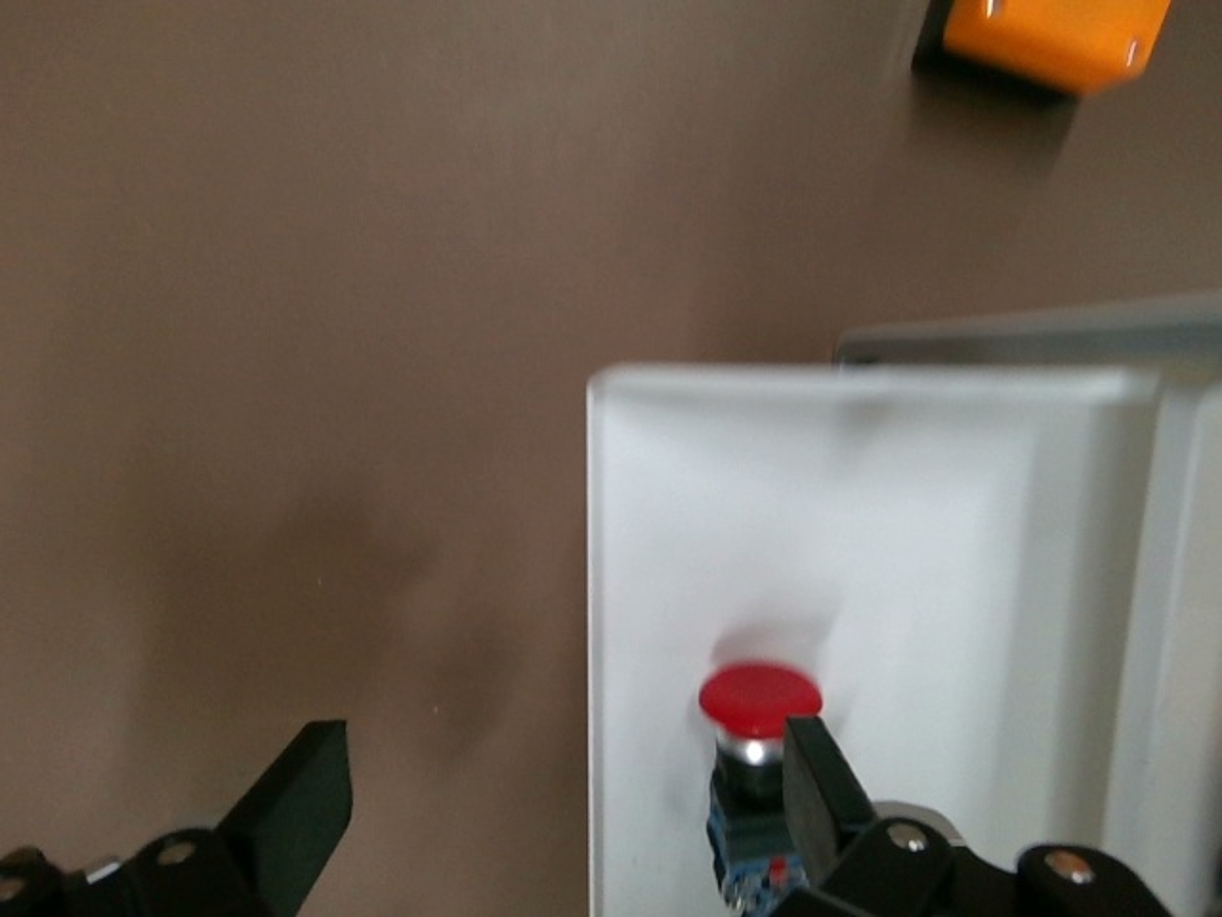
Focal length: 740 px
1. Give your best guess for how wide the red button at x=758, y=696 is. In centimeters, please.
3.7 cm
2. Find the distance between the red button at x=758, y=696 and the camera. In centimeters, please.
22.7 cm
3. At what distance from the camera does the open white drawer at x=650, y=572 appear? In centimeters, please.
23.4 cm
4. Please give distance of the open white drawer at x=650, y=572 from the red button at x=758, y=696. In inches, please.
2.0 in
